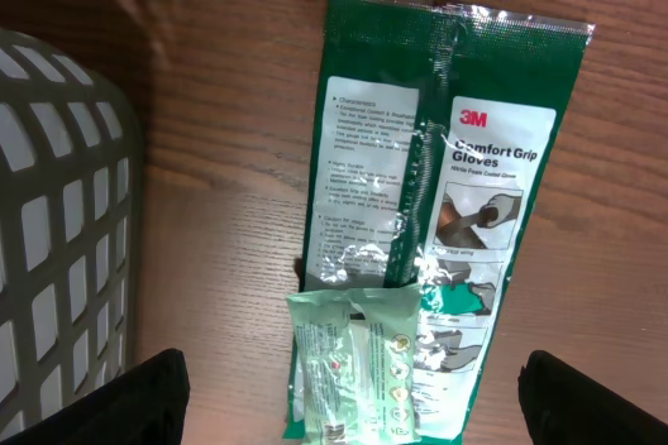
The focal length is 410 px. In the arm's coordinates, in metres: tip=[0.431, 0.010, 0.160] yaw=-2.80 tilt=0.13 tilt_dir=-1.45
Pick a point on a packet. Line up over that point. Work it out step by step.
Packet: at (447, 77)
Going straight down, the gripper lands at: (341, 198)
Error right in the picture ≈ 0.057 m
Error up in the picture ≈ 0.069 m
Picture right, in the arm's axes = (cos(yaw), sin(yaw)) = (cos(-2.80), sin(-2.80)) = (-0.942, -0.335)
Picture up, in the arm's axes = (-sin(yaw), cos(yaw)) = (0.335, -0.942)
Move = error right * picture right + error up * picture up = 0.057 * (-0.942, -0.335) + 0.069 * (0.335, -0.942) = (-0.031, -0.084) m
Target = tip + move = (0.431, 0.010) + (-0.031, -0.084) = (0.400, -0.074) m
Length of the move = sqrt((-0.031)^2 + (-0.084)^2) = 0.090 m
Lined up already (within 0.02 m)? 0.090 >= 0.02, so no
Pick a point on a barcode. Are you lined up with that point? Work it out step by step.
Barcode: at (332, 430)
Going straight down, the gripper lands at: (341, 198)
Error right in the picture ≈ -0.007 m
Error up in the picture ≈ -0.157 m
Picture right, in the arm's axes = (cos(yaw), sin(yaw)) = (cos(-2.80), sin(-2.80)) = (-0.942, -0.335)
Picture up, in the arm's axes = (-sin(yaw), cos(yaw)) = (0.335, -0.942)
Move = error right * picture right + error up * picture up = -0.007 * (-0.942, -0.335) + (-0.157) * (0.335, -0.942) = (-0.046, 0.150) m
Target = tip + move = (0.431, 0.010) + (-0.046, 0.150) = (0.385, 0.160) m
Length of the move = sqrt((-0.046)^2 + 0.150^2) = 0.157 m
Lined up (within 0.02 m)? 0.157 >= 0.02, so no
